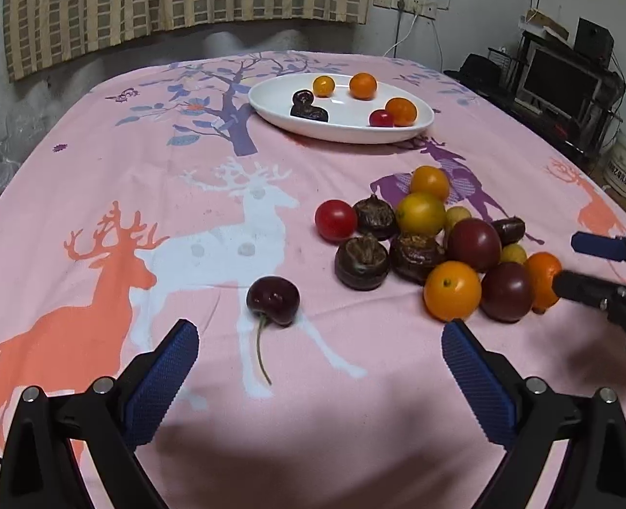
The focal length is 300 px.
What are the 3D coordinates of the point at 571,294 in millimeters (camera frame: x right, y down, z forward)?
(154, 27, 127)

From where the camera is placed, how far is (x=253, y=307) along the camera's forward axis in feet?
0.521

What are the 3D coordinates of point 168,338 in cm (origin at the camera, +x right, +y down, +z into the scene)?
(-5.0, 2.9, 9.2)

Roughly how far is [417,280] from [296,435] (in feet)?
0.426

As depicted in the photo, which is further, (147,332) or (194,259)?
(194,259)

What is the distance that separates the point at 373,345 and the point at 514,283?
99 millimetres

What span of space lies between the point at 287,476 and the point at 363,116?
412mm

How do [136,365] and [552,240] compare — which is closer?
[136,365]

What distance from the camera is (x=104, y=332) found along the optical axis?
149mm

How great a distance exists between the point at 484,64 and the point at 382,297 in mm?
1380

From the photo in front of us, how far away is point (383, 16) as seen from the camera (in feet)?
3.132

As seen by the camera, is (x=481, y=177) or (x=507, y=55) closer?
(x=481, y=177)

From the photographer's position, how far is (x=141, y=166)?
10.56 inches

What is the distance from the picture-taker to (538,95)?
1.061 meters

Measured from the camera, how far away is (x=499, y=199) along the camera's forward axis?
27.8 cm

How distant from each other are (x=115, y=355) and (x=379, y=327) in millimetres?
160

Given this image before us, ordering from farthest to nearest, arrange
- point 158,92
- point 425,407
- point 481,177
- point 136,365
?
point 158,92
point 481,177
point 425,407
point 136,365

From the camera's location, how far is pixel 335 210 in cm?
20.9

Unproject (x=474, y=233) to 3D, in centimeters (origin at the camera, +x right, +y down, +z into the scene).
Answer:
(10.4, -1.3, 17.4)

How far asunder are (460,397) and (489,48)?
66.02 inches

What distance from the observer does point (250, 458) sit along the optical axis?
116mm

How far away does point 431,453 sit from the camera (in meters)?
0.119

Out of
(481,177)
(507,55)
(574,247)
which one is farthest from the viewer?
(507,55)
